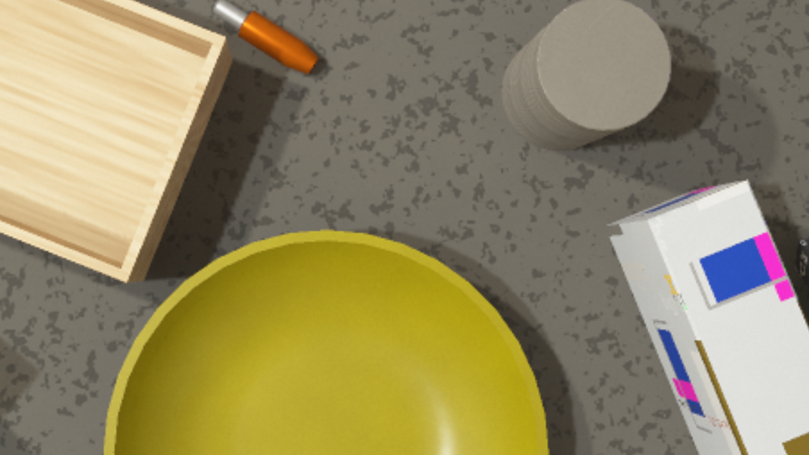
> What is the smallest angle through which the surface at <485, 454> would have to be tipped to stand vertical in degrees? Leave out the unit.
51
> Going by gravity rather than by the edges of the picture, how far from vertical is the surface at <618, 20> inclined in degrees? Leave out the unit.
90
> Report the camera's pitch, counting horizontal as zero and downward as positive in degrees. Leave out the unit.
85
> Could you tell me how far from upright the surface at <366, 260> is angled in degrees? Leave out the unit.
38
